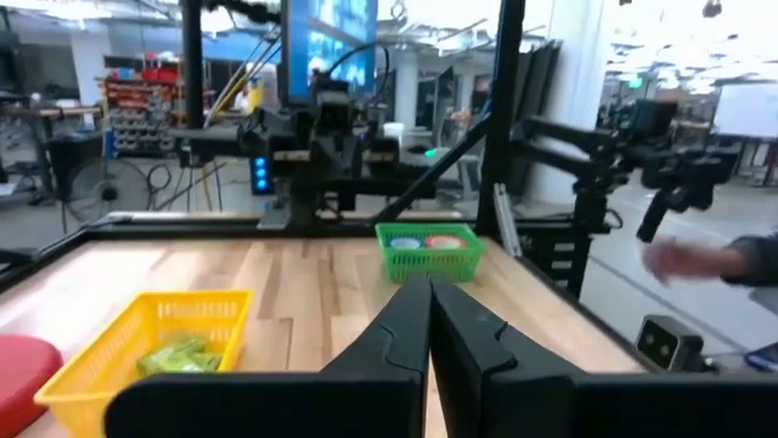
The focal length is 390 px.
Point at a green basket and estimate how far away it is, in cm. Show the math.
Pixel: (450, 263)
Opposite edges: (383, 253), (480, 253)
Span in the image = 480 - 383 = 97 px
Real span ≈ 14.4 cm
Distance from the camera = focal length * real span / span in the image = 390 * 14.4 / 97 = 57.9 cm
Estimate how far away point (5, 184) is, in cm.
340.1
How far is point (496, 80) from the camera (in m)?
0.709
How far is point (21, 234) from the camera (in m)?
2.774
